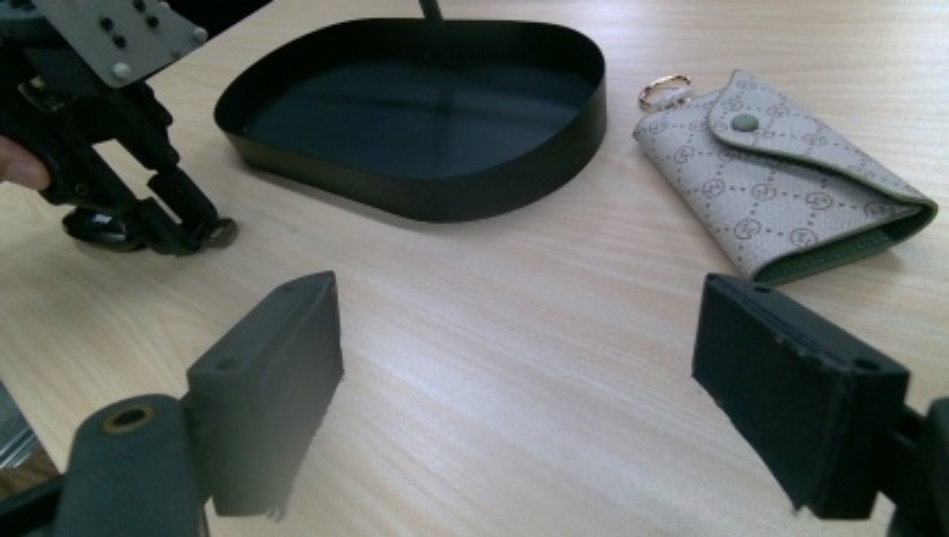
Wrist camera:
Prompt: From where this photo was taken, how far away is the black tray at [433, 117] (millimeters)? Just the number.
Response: 320

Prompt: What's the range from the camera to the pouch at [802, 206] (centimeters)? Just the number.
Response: 17.9

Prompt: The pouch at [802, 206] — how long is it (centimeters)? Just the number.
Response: 10.4

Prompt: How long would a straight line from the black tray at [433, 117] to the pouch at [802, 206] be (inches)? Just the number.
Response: 8.6

